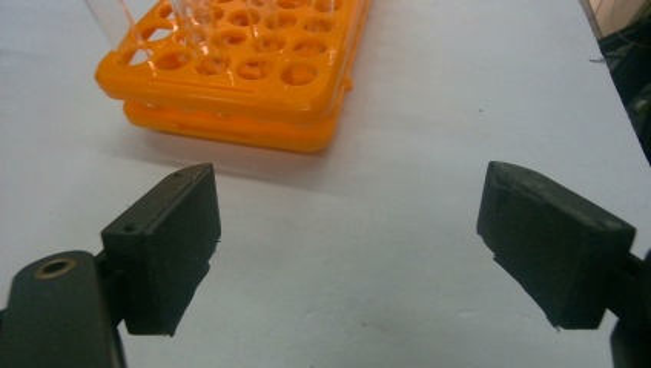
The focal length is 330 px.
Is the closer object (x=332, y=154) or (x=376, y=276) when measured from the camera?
(x=376, y=276)

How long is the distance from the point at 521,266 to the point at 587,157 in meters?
0.151

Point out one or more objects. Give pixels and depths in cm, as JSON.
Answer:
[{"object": "tubes", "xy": [191, 29], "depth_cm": 17.9}, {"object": "orange rack", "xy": [237, 85], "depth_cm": 15.9}]

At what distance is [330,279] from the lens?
15.1 centimetres

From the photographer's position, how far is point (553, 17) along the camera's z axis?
27.3 cm

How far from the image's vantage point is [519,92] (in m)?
0.223

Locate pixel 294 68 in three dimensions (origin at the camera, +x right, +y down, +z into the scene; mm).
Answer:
(-15, -57, 166)

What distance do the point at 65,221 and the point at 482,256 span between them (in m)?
0.211

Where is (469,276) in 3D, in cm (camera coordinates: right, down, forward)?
(6.5, 4.2, 15.1)

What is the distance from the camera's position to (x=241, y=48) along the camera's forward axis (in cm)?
17.4

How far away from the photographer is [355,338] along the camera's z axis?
0.137 meters

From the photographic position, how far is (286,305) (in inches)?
5.71

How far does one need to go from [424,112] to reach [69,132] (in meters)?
0.227

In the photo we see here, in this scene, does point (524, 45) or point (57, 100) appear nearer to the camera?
point (57, 100)

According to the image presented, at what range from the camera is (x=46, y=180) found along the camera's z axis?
0.622 feet

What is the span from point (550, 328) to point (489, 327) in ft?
0.083

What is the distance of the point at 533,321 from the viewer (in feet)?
0.457

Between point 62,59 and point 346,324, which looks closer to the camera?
point 346,324
